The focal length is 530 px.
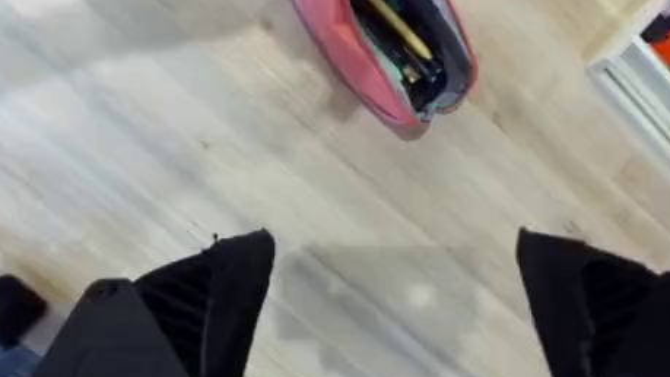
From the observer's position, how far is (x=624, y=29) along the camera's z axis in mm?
553

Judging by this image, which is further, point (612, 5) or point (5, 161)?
point (612, 5)

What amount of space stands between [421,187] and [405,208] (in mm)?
27

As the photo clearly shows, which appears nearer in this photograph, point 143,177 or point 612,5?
point 143,177

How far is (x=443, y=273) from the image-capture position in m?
0.54

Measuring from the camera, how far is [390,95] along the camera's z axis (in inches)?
19.04

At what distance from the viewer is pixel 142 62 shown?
52.7 cm

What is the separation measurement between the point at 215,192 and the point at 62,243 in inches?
5.59

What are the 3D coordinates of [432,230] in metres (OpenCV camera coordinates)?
(0.101, 0.043, 0.542)

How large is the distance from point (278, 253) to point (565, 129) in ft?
1.08

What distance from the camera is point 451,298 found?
1.772 ft

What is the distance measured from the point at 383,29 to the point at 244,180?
0.20 metres

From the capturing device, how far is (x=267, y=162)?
0.53 metres

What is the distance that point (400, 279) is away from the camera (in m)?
0.54

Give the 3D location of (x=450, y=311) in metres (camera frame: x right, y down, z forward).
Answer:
(0.119, 0.128, 0.539)

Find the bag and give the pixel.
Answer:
[340, 32]

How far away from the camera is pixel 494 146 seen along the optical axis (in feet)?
1.80
